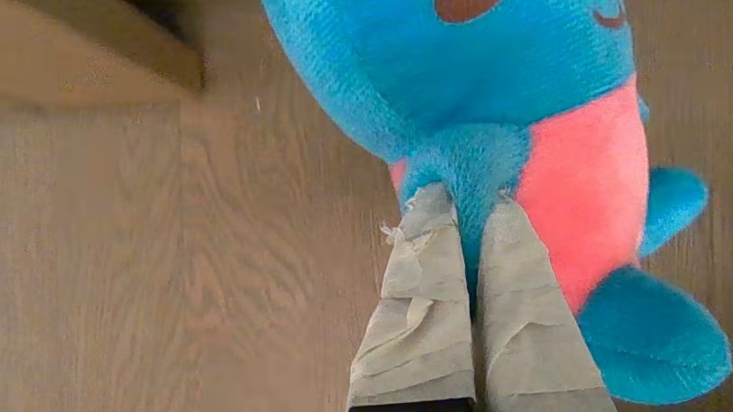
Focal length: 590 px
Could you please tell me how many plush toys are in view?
There is one plush toy in view.
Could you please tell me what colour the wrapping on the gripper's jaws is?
The wrapping on the gripper's jaws is beige.
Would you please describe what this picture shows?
A gripper with two tape-wrapped jaws is holding part of a blue and pink plush toy above a brown wood-grain surface.
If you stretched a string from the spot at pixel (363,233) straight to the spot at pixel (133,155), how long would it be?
About 23.7 cm apart.
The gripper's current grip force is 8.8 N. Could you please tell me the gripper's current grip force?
8.8 N
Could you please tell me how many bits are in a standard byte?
Eight bits
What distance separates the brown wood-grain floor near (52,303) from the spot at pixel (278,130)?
Roughly 28.1 cm in a straight line.
